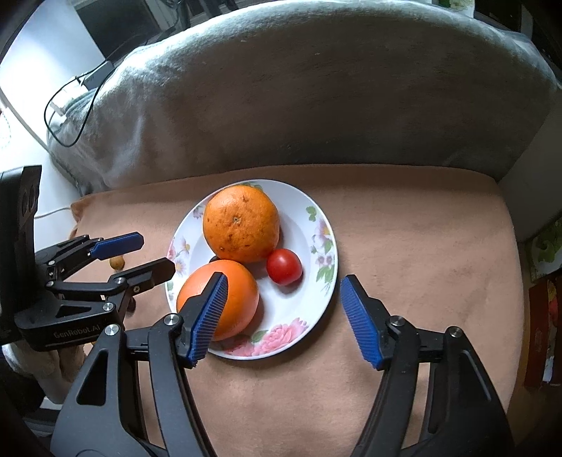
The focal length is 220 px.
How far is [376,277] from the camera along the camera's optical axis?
18.1 centimetres

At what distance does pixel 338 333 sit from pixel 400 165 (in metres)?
0.188

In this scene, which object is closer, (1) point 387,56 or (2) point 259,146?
(1) point 387,56

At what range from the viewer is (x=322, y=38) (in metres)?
0.111

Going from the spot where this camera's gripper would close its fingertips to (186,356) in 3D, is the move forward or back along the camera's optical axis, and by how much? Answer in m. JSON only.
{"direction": "back", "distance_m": 0.071}

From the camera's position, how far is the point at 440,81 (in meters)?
0.111

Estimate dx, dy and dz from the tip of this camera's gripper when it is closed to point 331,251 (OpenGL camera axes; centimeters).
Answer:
(4.0, 1.3, -4.7)

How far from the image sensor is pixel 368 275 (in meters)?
0.184

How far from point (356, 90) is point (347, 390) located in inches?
10.00

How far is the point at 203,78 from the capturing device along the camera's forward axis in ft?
0.481

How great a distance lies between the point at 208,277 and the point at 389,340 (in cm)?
13.5

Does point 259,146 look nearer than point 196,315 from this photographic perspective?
No

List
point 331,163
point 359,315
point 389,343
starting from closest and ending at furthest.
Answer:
point 389,343 < point 359,315 < point 331,163

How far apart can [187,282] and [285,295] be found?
8.7 centimetres

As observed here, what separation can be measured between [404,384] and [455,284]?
0.569 feet

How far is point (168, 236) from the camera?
265 millimetres

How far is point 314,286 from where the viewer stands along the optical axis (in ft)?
0.576

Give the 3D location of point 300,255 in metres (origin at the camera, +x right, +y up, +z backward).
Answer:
(0.017, -0.030, -0.200)

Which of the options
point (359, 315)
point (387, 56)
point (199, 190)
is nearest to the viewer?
point (359, 315)

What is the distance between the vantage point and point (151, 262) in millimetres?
137

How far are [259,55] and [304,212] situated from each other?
0.477ft

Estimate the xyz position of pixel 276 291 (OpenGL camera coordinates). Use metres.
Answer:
(-0.006, -0.064, -0.195)

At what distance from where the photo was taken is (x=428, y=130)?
16.1cm

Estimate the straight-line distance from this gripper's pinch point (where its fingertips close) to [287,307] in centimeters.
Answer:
6.4

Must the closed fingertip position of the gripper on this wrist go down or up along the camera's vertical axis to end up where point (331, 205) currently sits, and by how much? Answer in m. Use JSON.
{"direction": "up", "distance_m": 0.054}

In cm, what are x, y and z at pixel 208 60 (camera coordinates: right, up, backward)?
(-5.9, 13.1, -13.2)

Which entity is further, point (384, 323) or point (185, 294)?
point (185, 294)
